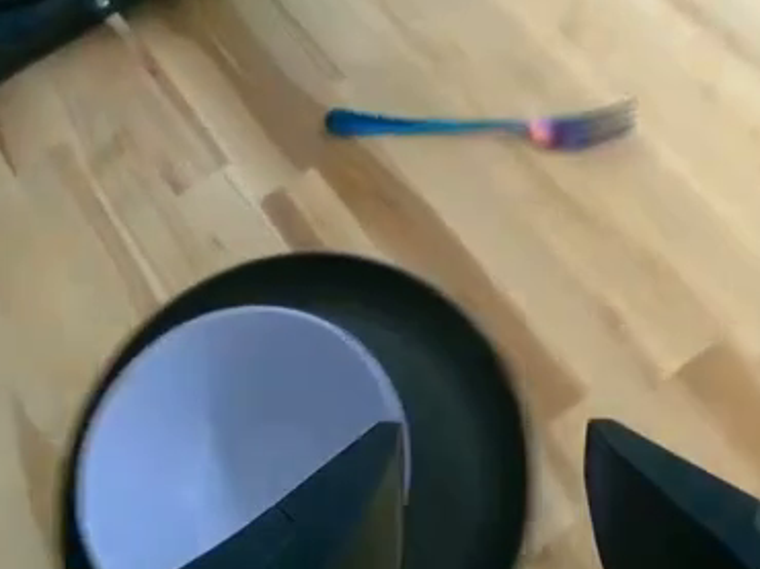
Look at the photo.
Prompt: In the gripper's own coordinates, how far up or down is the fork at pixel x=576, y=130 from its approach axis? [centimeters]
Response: 2.8 cm up

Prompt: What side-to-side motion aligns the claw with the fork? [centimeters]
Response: 7.7 cm to the right

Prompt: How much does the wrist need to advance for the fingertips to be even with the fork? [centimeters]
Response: roughly 35.5 cm

